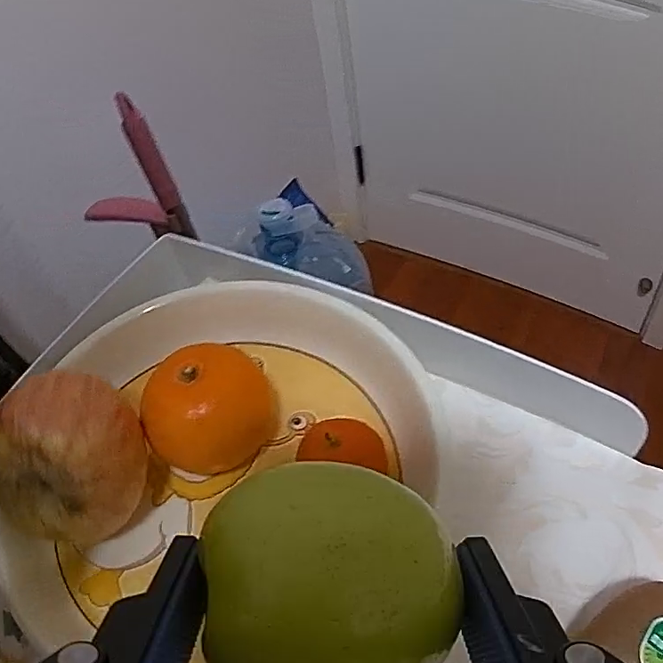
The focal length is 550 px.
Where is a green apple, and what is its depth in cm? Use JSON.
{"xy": [332, 570], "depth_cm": 9.0}
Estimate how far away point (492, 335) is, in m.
1.196
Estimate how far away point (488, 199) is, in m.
1.109
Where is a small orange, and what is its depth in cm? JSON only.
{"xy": [208, 401], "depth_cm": 20.8}
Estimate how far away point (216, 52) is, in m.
0.763
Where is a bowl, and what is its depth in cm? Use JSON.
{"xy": [327, 357], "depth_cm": 25.7}
